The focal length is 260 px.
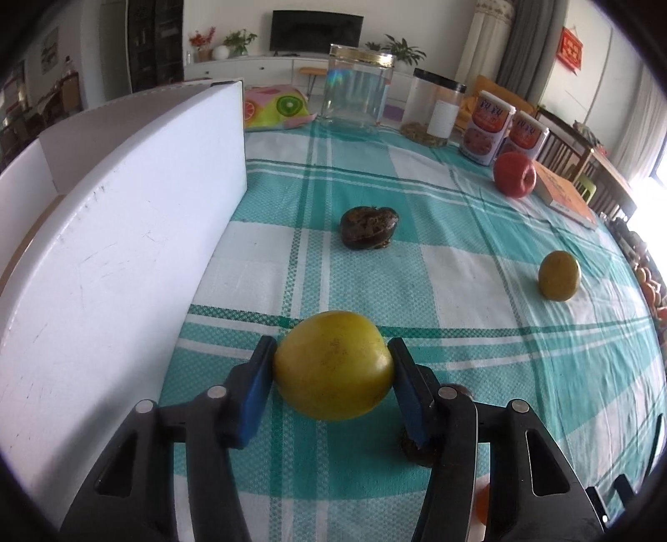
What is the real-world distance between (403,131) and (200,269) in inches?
14.42

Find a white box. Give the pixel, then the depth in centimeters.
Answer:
(125, 234), 7.4 centimeters

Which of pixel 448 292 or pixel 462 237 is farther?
pixel 462 237

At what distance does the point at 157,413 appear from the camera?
0.063 m

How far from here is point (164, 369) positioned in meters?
0.112

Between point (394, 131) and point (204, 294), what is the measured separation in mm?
368

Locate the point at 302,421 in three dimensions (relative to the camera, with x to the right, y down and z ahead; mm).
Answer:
(-14, 73, 114)

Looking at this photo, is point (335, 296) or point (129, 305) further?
point (335, 296)

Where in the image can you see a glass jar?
(359, 90)

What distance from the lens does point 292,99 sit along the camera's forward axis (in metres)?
0.287

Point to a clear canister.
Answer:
(436, 109)

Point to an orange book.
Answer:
(565, 194)

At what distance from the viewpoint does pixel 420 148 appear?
1.090ft

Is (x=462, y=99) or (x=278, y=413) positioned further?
(x=462, y=99)

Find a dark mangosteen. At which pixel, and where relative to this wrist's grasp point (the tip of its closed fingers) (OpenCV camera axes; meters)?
(369, 228), offset (0.027, -0.066, 0.039)

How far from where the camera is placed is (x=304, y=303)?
0.156 meters

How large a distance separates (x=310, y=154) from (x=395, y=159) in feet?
0.346

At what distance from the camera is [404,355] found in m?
0.101

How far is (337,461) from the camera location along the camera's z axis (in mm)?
103

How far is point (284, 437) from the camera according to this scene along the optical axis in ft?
0.353

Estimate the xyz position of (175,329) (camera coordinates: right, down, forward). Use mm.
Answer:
(-88, 30, 125)

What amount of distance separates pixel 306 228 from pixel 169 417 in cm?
15.9

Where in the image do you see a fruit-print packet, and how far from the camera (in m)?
(275,106), 0.283 m
